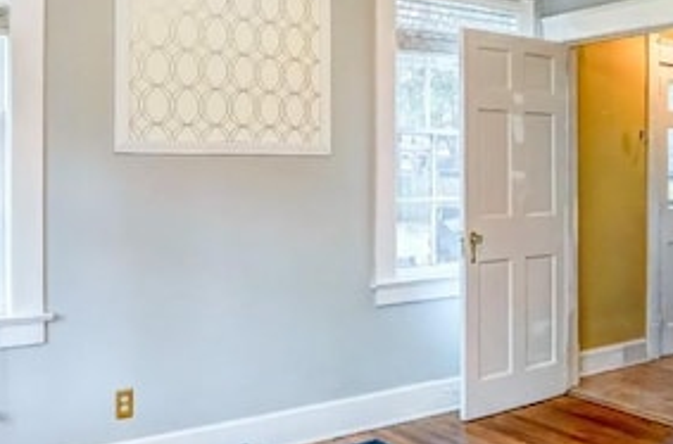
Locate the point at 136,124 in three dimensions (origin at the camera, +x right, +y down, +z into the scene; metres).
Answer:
(-0.82, -0.41, 3.28)

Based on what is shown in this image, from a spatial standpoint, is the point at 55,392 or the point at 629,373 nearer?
the point at 55,392

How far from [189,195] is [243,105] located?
0.48 meters

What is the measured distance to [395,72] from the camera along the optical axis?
4.00 meters

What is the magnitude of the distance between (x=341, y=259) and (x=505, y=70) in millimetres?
1340

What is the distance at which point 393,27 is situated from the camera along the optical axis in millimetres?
3960

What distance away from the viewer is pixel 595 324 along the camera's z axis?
4.94 meters

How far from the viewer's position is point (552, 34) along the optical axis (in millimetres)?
4487

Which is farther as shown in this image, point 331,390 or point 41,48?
point 331,390

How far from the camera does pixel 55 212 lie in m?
3.14

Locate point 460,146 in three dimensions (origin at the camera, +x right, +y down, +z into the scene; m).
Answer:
(0.63, -0.39, 3.96)

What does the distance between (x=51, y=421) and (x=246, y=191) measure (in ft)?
4.05

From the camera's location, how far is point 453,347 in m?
4.28

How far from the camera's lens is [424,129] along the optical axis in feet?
13.8

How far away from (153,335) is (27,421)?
0.57 metres

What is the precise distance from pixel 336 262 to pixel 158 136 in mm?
1066

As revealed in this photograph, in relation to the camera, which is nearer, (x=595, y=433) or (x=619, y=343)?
(x=595, y=433)

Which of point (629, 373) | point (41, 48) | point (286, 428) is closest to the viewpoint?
point (41, 48)

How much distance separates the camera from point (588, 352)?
193 inches

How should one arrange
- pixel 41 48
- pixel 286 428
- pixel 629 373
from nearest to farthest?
pixel 41 48
pixel 286 428
pixel 629 373

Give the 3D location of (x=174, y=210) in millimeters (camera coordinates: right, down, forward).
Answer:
(-686, -53, 3400)

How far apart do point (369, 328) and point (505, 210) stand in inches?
37.6

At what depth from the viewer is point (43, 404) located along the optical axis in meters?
3.16
